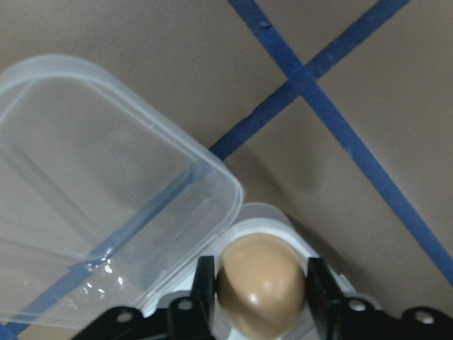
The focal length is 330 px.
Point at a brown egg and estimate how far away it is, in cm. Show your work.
Position in the image: (260, 278)
Edge pixels: (217, 286), (304, 286)
Span in the image = 304 - 217 = 87 px
True span ~ 3.7 cm
Depth = focal length * true span / span in the image = 330 * 3.7 / 87 = 14.0 cm
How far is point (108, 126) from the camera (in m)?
0.171
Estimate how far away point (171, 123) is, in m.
0.173
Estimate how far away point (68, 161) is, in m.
0.174
